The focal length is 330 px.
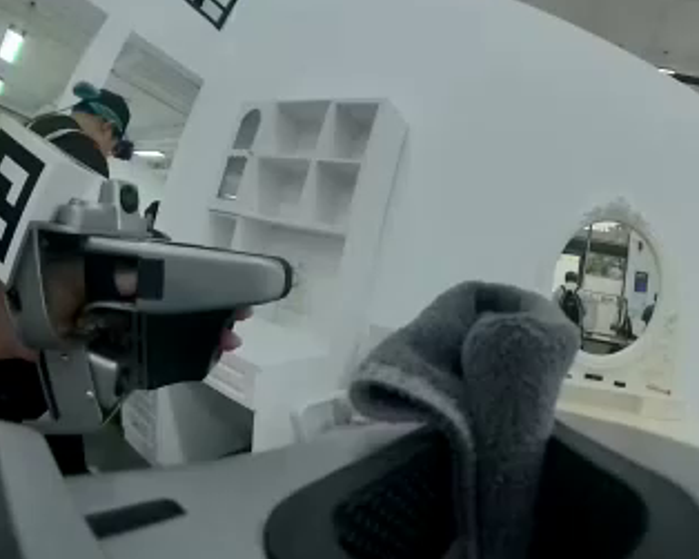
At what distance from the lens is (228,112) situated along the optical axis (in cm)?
243.4

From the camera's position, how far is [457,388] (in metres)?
0.088

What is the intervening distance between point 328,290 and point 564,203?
1.155 metres

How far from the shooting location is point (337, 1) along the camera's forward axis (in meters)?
2.049

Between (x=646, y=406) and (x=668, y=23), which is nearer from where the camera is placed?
(x=646, y=406)

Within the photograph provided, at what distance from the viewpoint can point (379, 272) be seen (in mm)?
1619

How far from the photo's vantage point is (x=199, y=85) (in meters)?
2.776

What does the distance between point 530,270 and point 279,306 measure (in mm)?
1255

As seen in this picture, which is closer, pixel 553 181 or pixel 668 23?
pixel 553 181

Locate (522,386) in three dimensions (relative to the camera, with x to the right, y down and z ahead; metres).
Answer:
(0.042, 0.029, 0.076)

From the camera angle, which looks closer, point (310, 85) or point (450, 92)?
point (450, 92)

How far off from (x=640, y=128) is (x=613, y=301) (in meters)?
0.798

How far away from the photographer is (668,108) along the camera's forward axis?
888mm

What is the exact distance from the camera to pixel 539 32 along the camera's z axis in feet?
4.118

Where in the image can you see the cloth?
[481, 352]

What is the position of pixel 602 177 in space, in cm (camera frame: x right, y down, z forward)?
(100.1, -42.6, 105.6)

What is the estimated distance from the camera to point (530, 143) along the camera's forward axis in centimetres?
124.3

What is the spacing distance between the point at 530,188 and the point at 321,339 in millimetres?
1113
